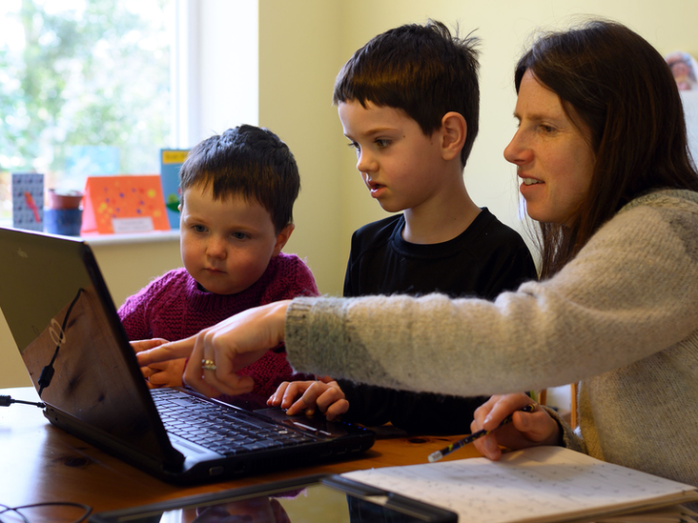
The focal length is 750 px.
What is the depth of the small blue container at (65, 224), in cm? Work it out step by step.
Opposite edges: (43, 222), (81, 222)
Actual size: about 10.9 cm
Size in pixels = 81 - 43 = 38 px
Depth = focal length * actual size / size in pixels = 750 * 10.9 / 38 = 215.1 cm
